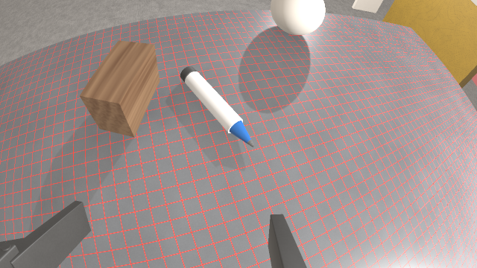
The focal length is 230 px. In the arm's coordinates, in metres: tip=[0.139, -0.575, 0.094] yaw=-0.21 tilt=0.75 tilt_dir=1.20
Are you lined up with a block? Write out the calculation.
Block: at (122, 87)
Spot straight below the gripper: (178, 237)
Offset right in the picture ≈ -0.044 m
Offset up in the picture ≈ 0.082 m
Picture right, in the arm's axes = (cos(yaw), sin(yaw)) = (cos(-0.21), sin(-0.21)) = (0.978, -0.208)
Picture up, in the arm's axes = (-sin(yaw), cos(yaw)) = (0.208, 0.978)
Move = offset right · picture right + offset up · picture up = -0.044 · (0.978, -0.208) + 0.082 · (0.208, 0.978) = (-0.026, 0.089) m
New position = tip + move = (0.139, -0.575) + (-0.026, 0.089) = (0.113, -0.486) m
Distance to move = √((-0.026)² + 0.089²) = 0.093 m
Lined up (within 0.02 m)? 0.093 ≥ 0.02, so no
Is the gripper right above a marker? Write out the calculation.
Marker: at (215, 104)
Spot straight below the gripper: (178, 237)
Offset right in the picture ≈ 0.018 m
Offset up in the picture ≈ 0.096 m
Picture right, in the arm's axes = (cos(yaw), sin(yaw)) = (cos(-0.21), sin(-0.21)) = (0.978, -0.208)
Picture up, in the arm's axes = (-sin(yaw), cos(yaw)) = (0.208, 0.978)
Move = offset right · picture right + offset up · picture up = 0.018 · (0.978, -0.208) + 0.096 · (0.208, 0.978) = (0.038, 0.090) m
New position = tip + move = (0.139, -0.575) + (0.038, 0.090) = (0.177, -0.485) m
Distance to move = √(0.038² + 0.090²) = 0.098 m
Lined up (within 0.02 m)? 0.098 ≥ 0.02, so no
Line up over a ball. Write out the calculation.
Ball: at (298, 15)
Spot straight below the gripper: (178, 237)
Offset right in the picture ≈ 0.096 m
Offset up in the picture ≈ 0.210 m
Picture right, in the arm's axes = (cos(yaw), sin(yaw)) = (cos(-0.21), sin(-0.21)) = (0.978, -0.208)
Picture up, in the arm's axes = (-sin(yaw), cos(yaw)) = (0.208, 0.978)
Move = offset right · picture right + offset up · picture up = 0.096 · (0.978, -0.208) + 0.210 · (0.208, 0.978) = (0.138, 0.185) m
New position = tip + move = (0.139, -0.575) + (0.138, 0.185) = (0.277, -0.390) m
Distance to move = √(0.138² + 0.185²) = 0.231 m
Lined up before moving (within 0.02 m)? 0.231 ≥ 0.02, so no
